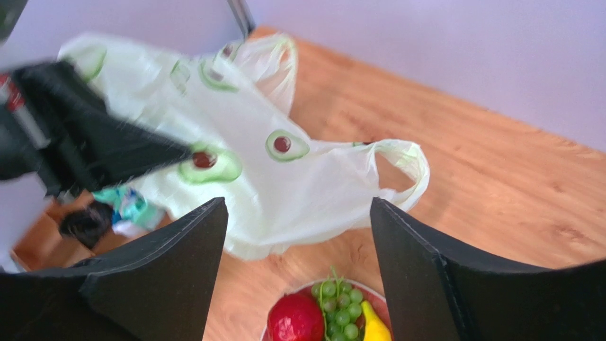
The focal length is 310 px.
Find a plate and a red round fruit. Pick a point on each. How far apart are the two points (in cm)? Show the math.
Plate: at (377, 301), depth ≈ 42.5 cm
Red round fruit: at (295, 320), depth ≈ 38.2 cm
Offset in the image plane ≈ 11.4 cm
Depth offset = 42.5 - 38.2 = 4.3 cm
Distance = √(offset in the image plane² + depth offset²) = √(11.4² + 4.3²) = 12.2 cm
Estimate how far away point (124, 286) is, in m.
0.064
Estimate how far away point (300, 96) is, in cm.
64.8
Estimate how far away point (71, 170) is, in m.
0.235
